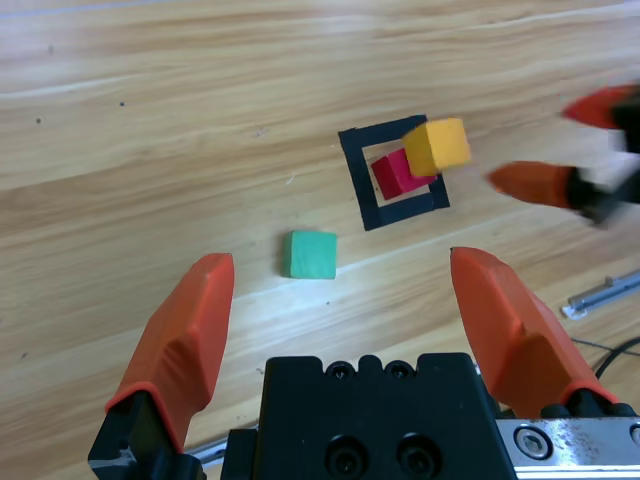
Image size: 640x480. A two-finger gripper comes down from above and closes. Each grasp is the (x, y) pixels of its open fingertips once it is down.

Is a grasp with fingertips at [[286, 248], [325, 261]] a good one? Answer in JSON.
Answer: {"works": false, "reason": "too_narrow"}

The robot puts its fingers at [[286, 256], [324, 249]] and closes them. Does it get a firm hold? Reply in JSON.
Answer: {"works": false, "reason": "too_narrow"}

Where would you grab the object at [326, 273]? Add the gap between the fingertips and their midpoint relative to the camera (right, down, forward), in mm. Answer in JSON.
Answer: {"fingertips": [[272, 255], [337, 256]], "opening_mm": 62, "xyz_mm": [-12, 12, 367]}

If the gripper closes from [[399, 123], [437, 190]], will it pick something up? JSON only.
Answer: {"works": true}

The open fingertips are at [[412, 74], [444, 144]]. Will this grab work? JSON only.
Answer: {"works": false, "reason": "finger_hits_object"}

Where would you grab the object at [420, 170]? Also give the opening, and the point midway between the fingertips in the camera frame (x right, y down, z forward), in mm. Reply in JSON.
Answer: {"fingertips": [[417, 121], [441, 184]], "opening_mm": 62, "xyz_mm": [102, -83, 362]}

